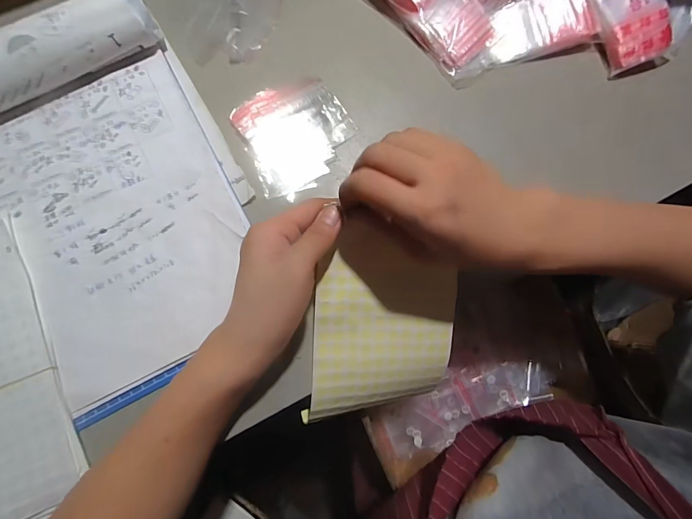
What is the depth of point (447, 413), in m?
0.409
